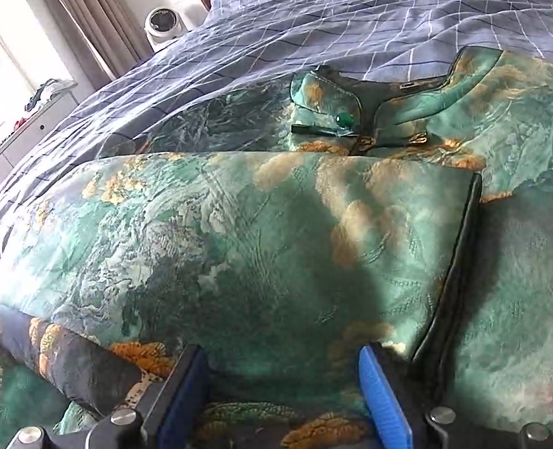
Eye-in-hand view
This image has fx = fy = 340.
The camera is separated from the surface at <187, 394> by 0.084 metres.
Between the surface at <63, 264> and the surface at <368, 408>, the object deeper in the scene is the surface at <63, 264>.
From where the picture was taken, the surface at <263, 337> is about 0.113 metres away.
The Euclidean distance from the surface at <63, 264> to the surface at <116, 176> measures 0.065 metres.
